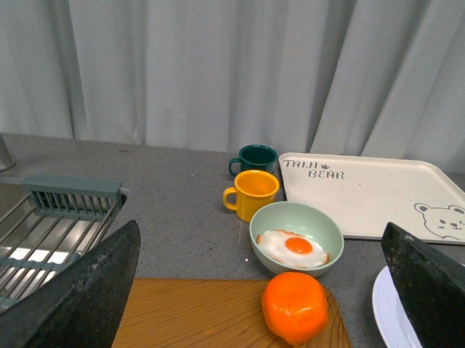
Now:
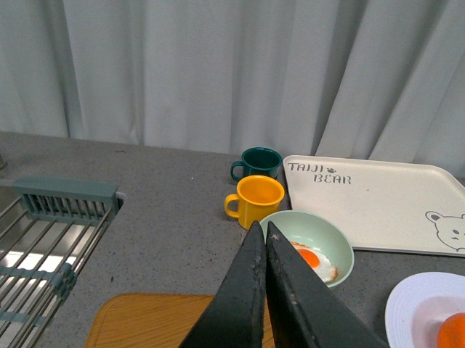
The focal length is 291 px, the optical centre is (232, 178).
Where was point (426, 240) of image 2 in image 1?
[414, 229]
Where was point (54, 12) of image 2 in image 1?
[61, 20]
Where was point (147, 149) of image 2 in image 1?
[148, 149]
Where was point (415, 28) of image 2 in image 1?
[400, 31]
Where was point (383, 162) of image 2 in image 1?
[374, 158]
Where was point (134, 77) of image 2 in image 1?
[136, 80]
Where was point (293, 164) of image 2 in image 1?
[289, 161]
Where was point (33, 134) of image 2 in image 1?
[39, 136]
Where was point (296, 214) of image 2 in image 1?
[290, 205]
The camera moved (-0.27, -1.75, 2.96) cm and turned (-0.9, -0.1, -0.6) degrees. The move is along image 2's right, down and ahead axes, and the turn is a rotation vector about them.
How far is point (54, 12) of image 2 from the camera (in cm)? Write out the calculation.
Same point in image 1: (61, 20)
Lens distortion: small
Without the rotation = (61, 20) rotated by (0.9, 0.1, 0.6) degrees = (62, 12)
Disparity in x = 62 − 54 = 8 px, too small to triangulate
Estimated depth ≈ 56.2 cm
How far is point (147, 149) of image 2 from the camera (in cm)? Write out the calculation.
Same point in image 1: (148, 149)
Lens distortion: small
Without the rotation = (148, 149) rotated by (0.9, 0.1, 0.6) degrees = (149, 144)
Disparity in y = 144 − 149 = -5 px, too small to triangulate
Estimated depth ≈ 69.2 cm
